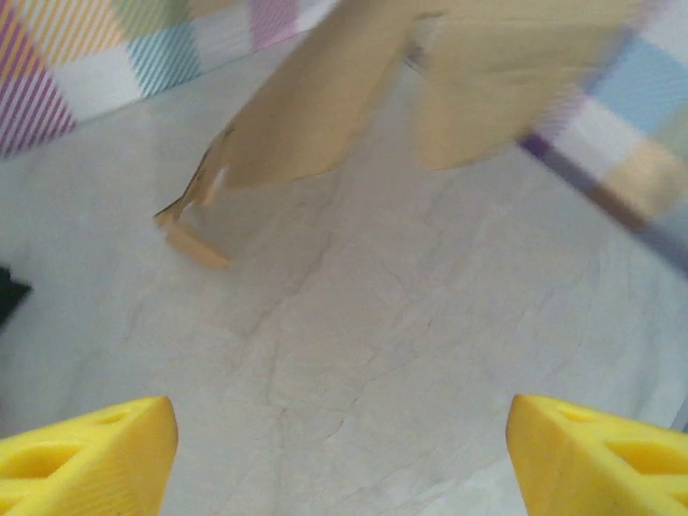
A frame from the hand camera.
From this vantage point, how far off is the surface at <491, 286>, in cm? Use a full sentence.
The surface at <491, 286> lies at roughly 48.7 centimeters from the camera.
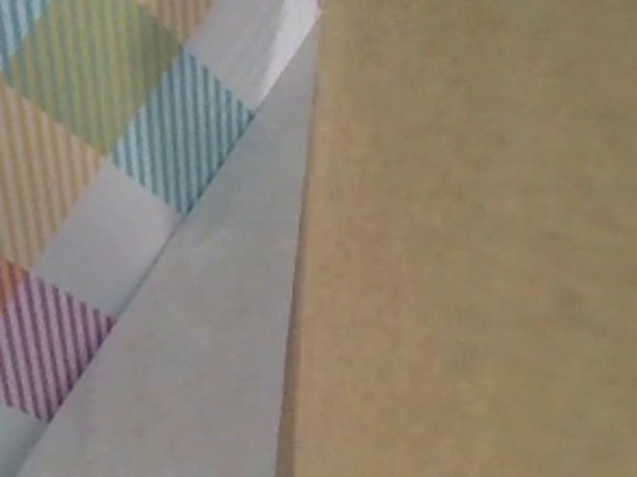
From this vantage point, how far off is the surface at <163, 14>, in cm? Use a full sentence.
The surface at <163, 14> lies at roughly 54.5 centimeters from the camera.
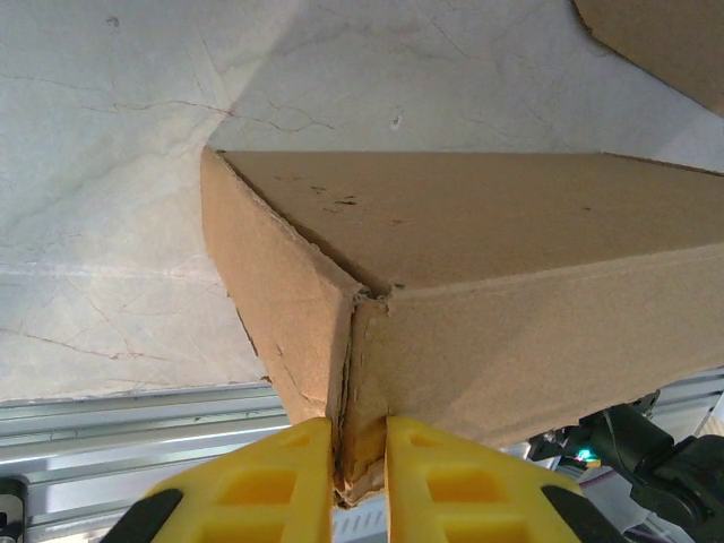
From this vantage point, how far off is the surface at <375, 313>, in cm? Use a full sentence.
The surface at <375, 313> lies at roughly 7.7 centimeters from the camera.
